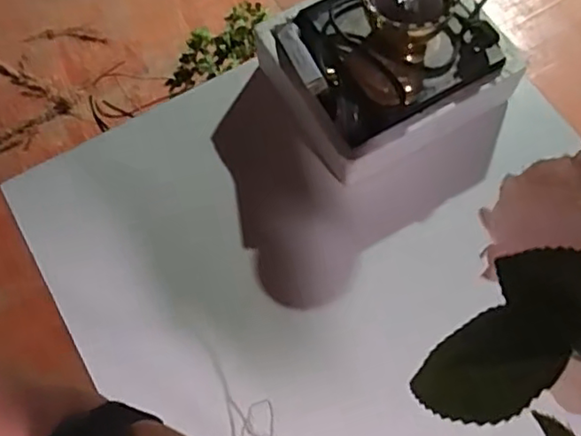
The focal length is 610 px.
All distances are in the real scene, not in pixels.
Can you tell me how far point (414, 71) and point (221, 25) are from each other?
1.223 m

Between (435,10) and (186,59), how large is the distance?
3.353 ft

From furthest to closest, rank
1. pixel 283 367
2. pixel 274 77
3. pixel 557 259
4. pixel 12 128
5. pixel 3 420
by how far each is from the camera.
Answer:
pixel 12 128 > pixel 274 77 > pixel 283 367 > pixel 3 420 > pixel 557 259

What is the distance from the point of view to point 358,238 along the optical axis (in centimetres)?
83.3

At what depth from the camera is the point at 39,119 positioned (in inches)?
67.77

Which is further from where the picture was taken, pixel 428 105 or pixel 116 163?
pixel 116 163

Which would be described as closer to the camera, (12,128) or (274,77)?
(274,77)

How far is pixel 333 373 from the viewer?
70.1 cm

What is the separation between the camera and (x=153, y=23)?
6.158 feet

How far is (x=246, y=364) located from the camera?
728 millimetres

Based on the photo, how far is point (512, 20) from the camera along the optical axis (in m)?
1.913

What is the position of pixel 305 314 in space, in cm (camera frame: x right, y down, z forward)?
(1.9, 11.6, 73.6)

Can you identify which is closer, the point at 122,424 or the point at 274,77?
the point at 122,424

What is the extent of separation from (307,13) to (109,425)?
2.091ft

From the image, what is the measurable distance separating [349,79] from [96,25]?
51.94 inches

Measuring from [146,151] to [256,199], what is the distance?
16.1 cm

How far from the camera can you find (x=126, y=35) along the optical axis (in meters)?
1.891

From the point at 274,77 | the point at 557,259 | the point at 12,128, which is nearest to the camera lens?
the point at 557,259

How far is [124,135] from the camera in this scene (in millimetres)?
837

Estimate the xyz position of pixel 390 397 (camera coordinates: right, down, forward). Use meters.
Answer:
(0.110, 0.199, 0.670)

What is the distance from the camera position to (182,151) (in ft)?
2.736

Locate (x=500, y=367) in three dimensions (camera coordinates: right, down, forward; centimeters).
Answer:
(6.0, 4.3, 17.3)

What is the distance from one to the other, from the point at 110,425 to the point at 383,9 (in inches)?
23.64
